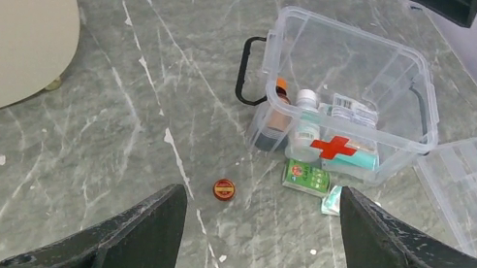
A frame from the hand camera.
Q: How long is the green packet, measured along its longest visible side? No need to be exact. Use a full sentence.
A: The true length of the green packet, not its pixel size, is 6 cm.
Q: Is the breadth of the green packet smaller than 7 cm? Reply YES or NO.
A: YES
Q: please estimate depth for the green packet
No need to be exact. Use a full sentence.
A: The camera sees the green packet at a depth of 49 cm.
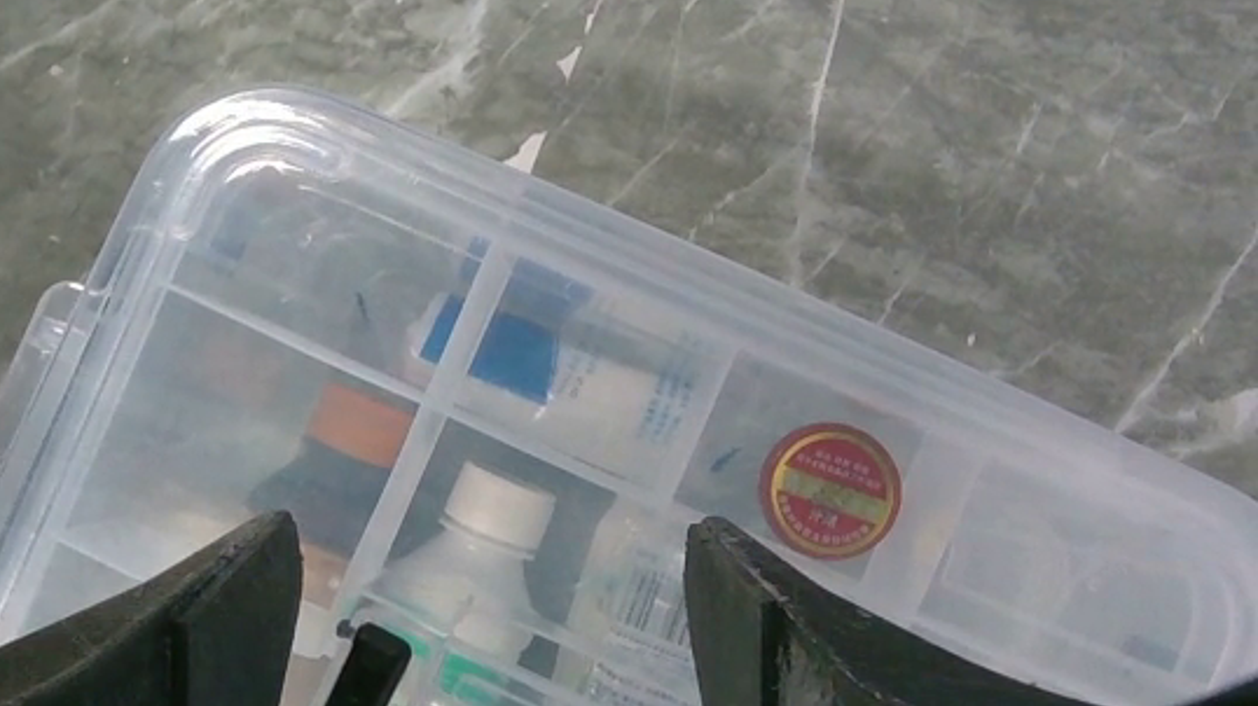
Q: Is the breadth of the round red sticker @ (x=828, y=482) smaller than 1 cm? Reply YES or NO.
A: NO
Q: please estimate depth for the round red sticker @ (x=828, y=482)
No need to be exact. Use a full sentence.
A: The camera sees the round red sticker @ (x=828, y=482) at a depth of 16 cm.
